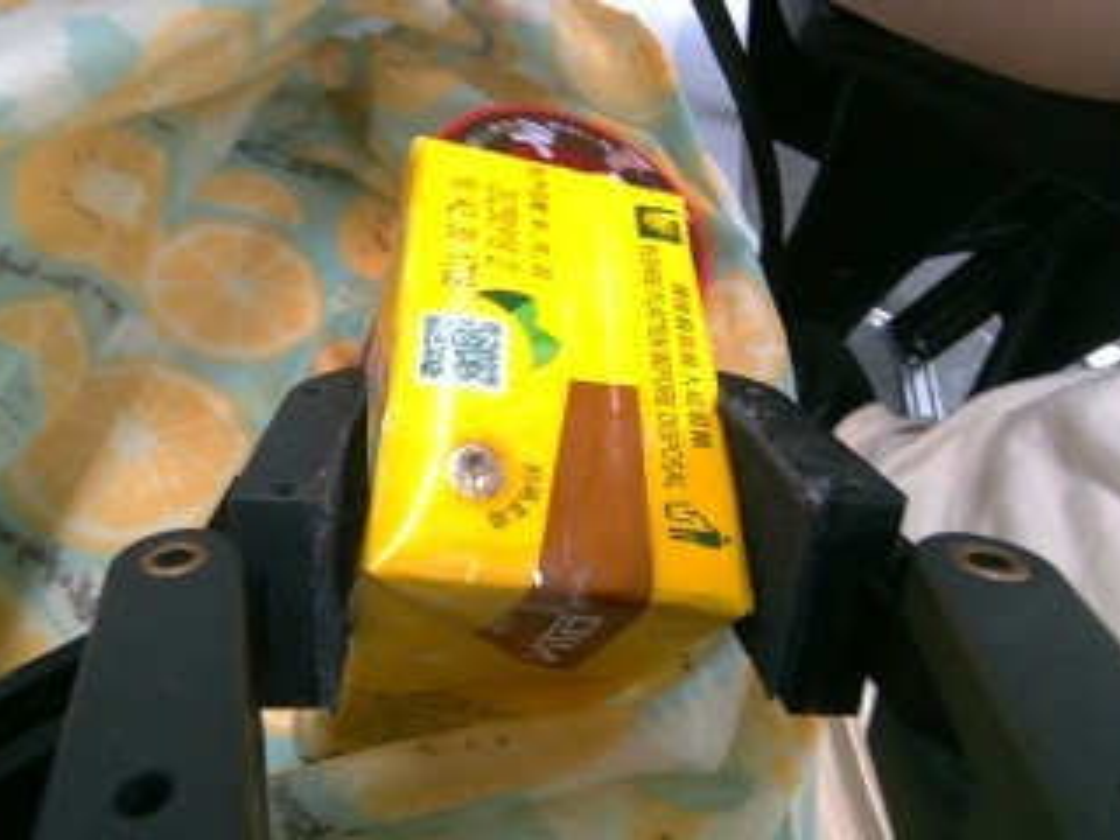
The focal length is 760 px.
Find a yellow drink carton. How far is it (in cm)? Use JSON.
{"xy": [551, 572], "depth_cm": 7.8}
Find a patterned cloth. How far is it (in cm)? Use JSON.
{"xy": [47, 257], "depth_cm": 16.1}
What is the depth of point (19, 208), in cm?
15.8
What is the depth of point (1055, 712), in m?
0.053
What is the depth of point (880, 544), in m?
0.073
